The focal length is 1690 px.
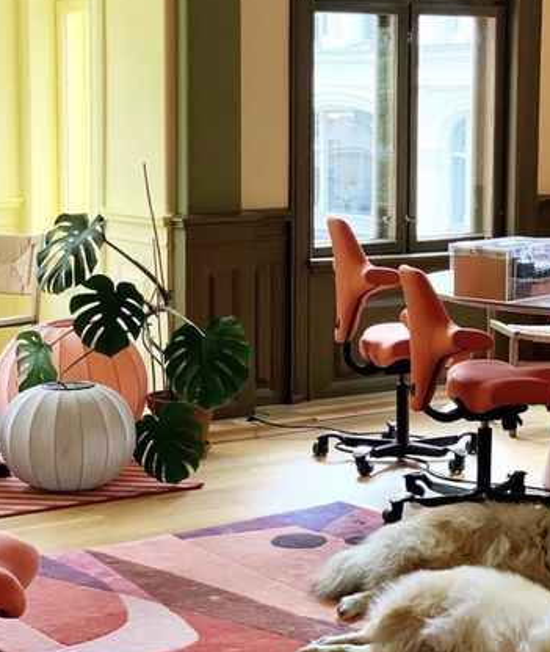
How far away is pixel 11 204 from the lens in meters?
8.18

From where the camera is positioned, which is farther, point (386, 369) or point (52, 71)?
point (52, 71)

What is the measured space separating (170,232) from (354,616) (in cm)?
277

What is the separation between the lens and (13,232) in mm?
8250

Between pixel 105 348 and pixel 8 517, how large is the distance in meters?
0.75

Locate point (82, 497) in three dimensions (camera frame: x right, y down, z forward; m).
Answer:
(-0.68, 0.60, 5.96)

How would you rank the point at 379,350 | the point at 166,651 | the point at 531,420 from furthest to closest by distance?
the point at 531,420 → the point at 379,350 → the point at 166,651

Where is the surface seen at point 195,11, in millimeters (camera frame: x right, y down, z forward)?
(-324, -1275, 6842)

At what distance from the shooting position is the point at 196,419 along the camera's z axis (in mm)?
6352

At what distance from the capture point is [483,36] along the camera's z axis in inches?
315

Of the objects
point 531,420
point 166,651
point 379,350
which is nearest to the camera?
point 166,651

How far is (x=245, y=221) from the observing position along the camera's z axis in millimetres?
7114

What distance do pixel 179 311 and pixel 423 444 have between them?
1.17 meters

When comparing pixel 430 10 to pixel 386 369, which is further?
pixel 430 10

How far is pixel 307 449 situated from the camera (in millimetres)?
6731

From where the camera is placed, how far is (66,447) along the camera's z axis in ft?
19.4

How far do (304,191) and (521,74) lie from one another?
4.35 ft

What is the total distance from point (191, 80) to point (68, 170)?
1400 mm

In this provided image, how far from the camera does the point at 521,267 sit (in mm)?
5407

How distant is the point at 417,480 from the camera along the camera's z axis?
5.98m

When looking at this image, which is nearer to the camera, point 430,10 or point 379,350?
point 379,350

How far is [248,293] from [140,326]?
3.65 ft

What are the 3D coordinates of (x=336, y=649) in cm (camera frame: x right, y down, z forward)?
(15, 79, 416)
